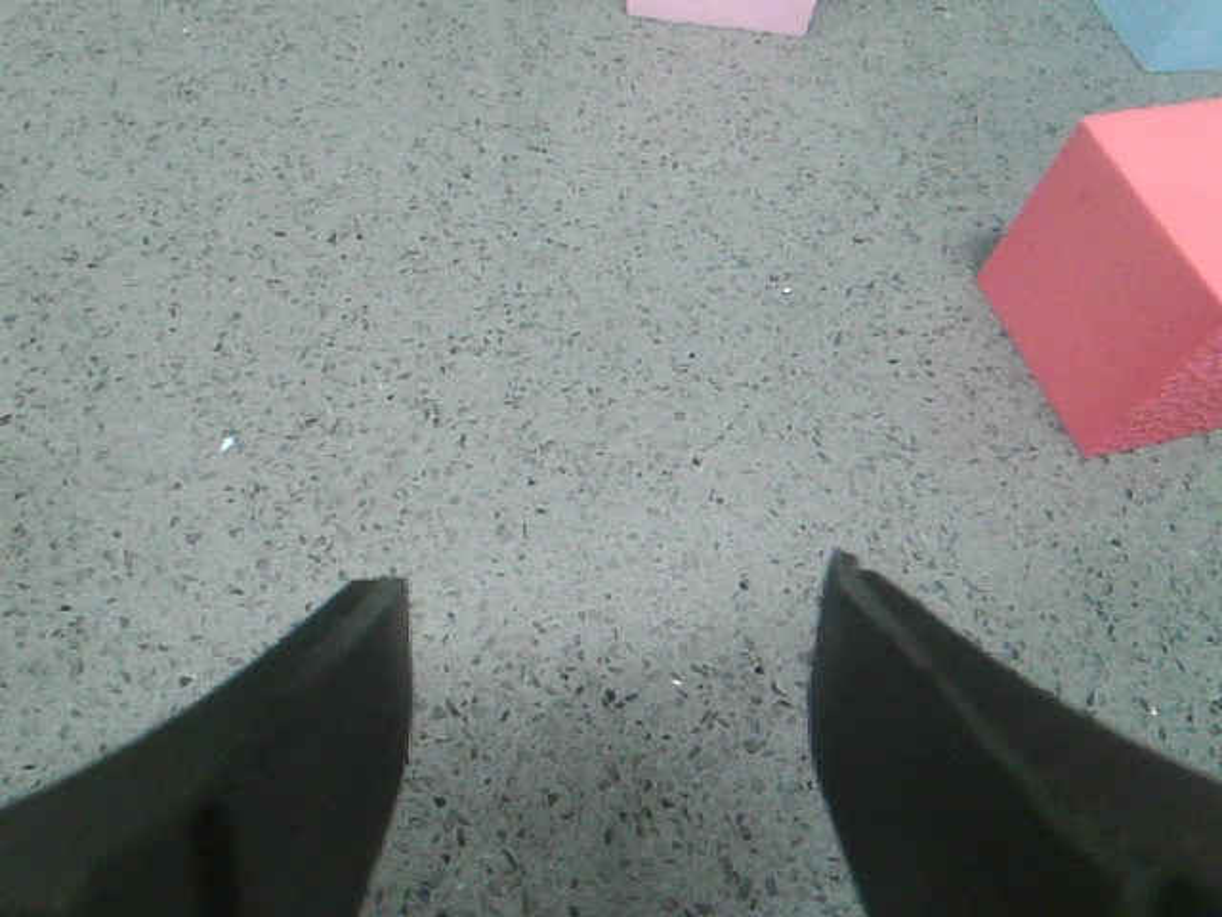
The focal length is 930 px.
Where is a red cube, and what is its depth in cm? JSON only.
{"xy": [1117, 277], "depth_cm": 22.2}
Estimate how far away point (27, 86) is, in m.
0.271
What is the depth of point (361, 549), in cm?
20.9
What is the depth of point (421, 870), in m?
0.177
